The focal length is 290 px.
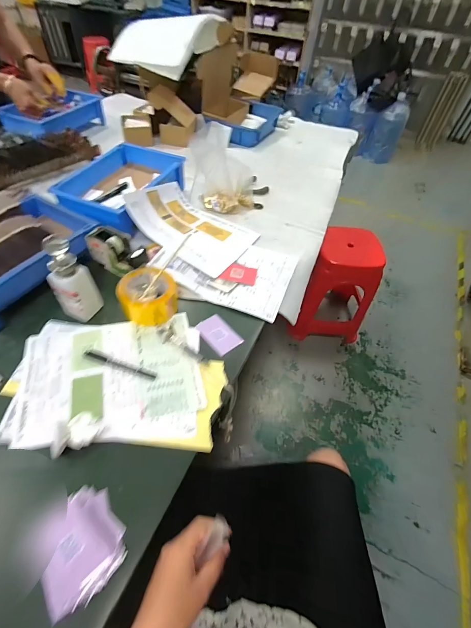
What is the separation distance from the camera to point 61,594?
0.936 feet

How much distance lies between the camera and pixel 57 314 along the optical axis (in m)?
0.55

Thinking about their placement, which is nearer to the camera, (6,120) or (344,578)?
(344,578)

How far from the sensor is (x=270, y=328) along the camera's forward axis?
1.42m

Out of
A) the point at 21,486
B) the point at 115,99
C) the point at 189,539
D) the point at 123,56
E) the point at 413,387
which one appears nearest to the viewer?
the point at 189,539

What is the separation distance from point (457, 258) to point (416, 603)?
5.802 ft

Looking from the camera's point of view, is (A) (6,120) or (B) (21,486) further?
(A) (6,120)

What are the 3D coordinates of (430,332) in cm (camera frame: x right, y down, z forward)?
(95.8, 10.1, 148.2)

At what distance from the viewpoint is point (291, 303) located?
63.6 cm

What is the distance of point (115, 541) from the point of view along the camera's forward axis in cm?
33.5

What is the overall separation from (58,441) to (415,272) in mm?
2101

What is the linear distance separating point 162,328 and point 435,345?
138.2cm

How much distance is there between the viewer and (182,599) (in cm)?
27.9

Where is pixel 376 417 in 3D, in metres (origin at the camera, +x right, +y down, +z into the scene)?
(0.591, 0.442, 1.220)

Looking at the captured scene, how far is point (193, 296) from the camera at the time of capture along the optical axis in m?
0.61

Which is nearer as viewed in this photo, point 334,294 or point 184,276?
point 184,276

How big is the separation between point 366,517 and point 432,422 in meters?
0.50

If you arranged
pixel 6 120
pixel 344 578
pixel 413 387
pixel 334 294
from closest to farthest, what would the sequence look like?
pixel 344 578 → pixel 6 120 → pixel 413 387 → pixel 334 294

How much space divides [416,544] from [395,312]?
40.98 inches

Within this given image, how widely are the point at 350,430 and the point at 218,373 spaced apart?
3.024 ft

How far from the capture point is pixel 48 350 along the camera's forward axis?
49.9 cm

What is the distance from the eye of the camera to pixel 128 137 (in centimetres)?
98.6

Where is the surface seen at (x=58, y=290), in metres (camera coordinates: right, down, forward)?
(-0.319, -0.040, 0.502)
